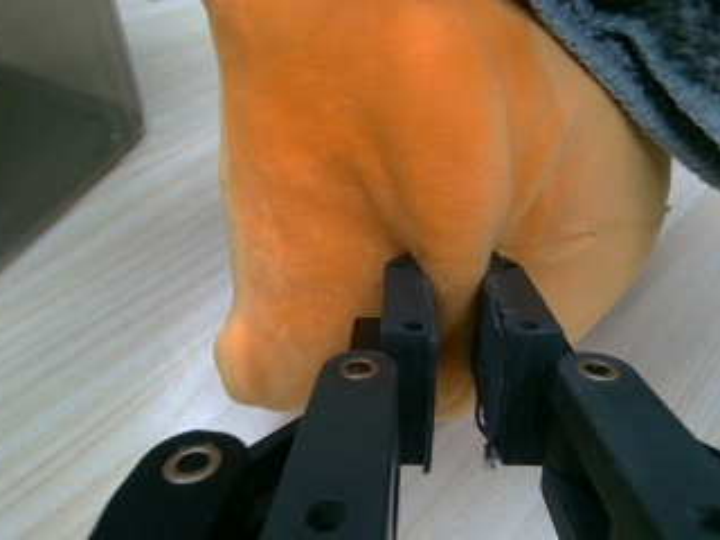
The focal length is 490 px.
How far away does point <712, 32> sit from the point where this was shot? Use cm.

9.1

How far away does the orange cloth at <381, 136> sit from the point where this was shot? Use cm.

10.4

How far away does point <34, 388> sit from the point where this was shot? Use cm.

16.5

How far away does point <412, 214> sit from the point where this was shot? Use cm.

9.0

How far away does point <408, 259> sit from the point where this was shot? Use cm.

9.7

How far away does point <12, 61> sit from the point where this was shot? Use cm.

16.6

